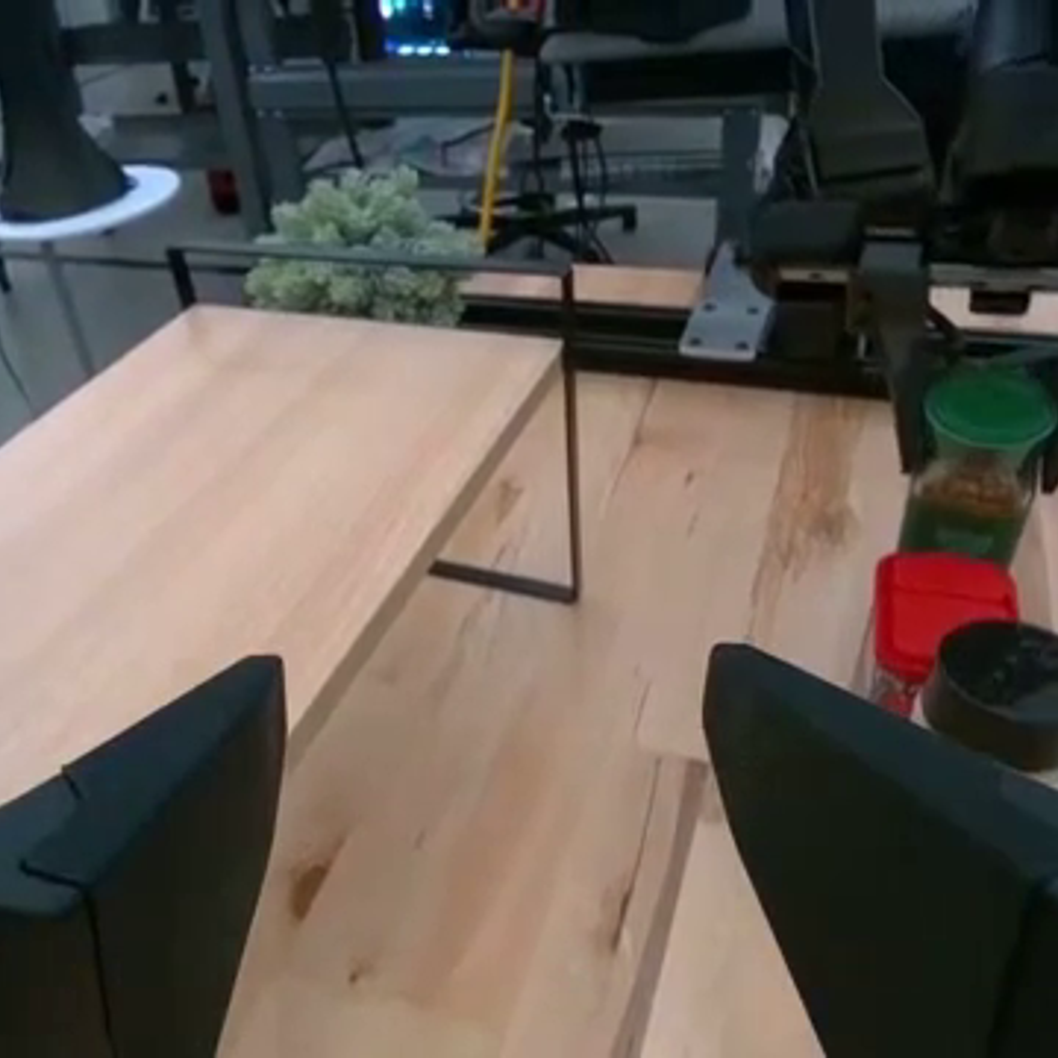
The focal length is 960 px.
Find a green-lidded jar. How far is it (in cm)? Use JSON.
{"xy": [988, 407], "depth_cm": 35.2}
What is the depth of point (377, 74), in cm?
226.8
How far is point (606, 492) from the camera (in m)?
0.564
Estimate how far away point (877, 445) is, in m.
0.572
